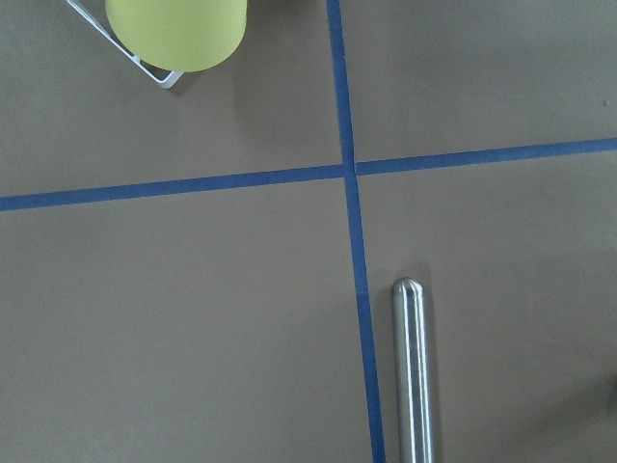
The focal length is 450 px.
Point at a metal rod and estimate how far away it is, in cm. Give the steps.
Position in the image: (415, 428)
Edges: (397, 371), (428, 369)
Size in the image = sqrt((428 - 397)^2 + (371 - 369)^2) = 31 px
Physical size ≈ 2.3 cm
Distance from the camera = focal length * physical size / size in the image = 450 * 2.3 / 31 = 33.4 cm
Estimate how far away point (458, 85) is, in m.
0.34
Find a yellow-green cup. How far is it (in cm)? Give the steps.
Position in the image: (185, 36)
Edges: (117, 35), (243, 35)
Size in the image = 243 - 117 = 126 px
Physical size ≈ 6.6 cm
Distance from the camera = focal length * physical size / size in the image = 450 * 6.6 / 126 = 23.6 cm
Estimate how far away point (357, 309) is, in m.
0.34
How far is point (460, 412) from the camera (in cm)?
34.2
